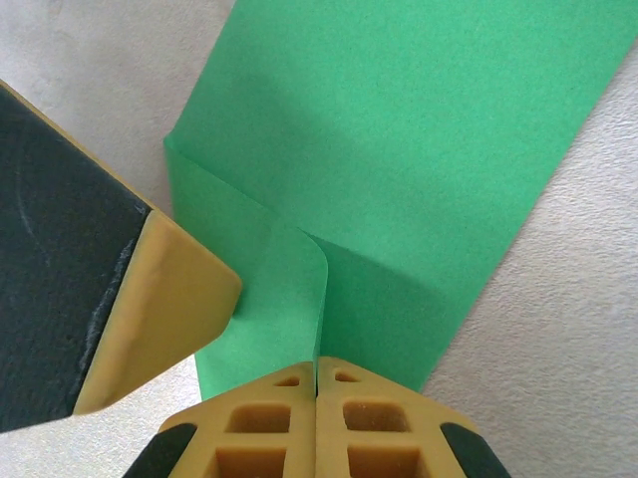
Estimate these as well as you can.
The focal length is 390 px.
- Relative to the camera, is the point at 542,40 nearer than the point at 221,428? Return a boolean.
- False
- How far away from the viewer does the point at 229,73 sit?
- Approximately 11.4 cm
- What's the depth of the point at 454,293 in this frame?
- Approximately 8.6 cm
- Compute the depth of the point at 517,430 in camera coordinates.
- Approximately 8.0 cm
